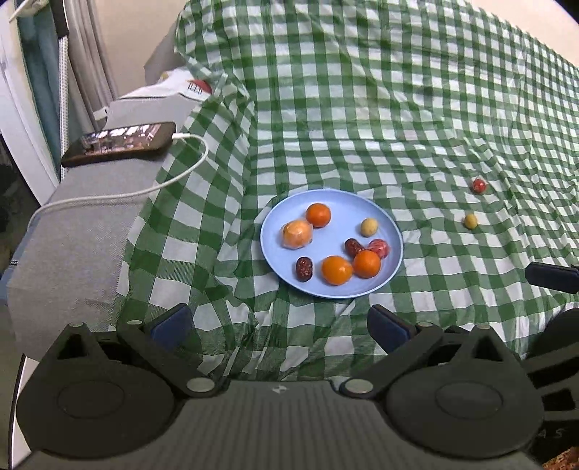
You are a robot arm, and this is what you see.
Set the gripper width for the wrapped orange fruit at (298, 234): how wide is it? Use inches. Best guess: 1.6 inches.
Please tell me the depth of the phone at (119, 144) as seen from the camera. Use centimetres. That's 28.2 centimetres.
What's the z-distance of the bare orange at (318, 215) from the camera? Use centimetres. The bare orange at (318, 215) sits about 39.3 centimetres away.
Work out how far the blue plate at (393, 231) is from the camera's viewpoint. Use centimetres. Maybe 37.5 centimetres.
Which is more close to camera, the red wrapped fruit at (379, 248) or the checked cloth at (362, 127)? The red wrapped fruit is closest.
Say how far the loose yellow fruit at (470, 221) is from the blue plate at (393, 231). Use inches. roughly 6.9 inches
